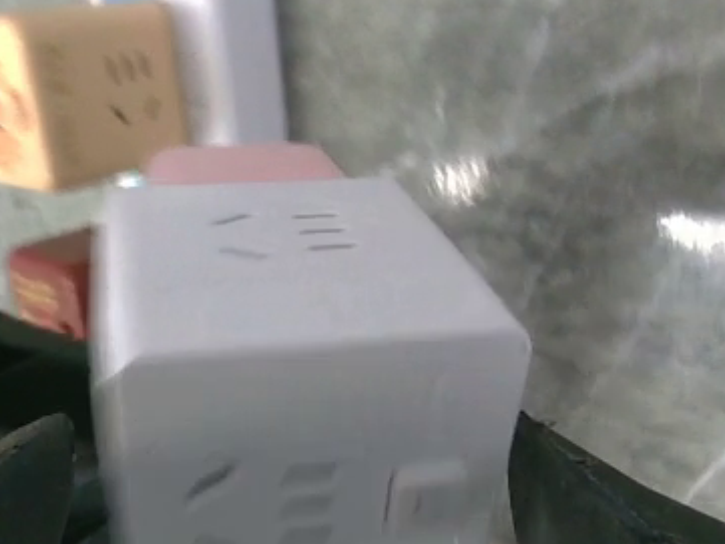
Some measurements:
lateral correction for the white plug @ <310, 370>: 0.2 inches right.
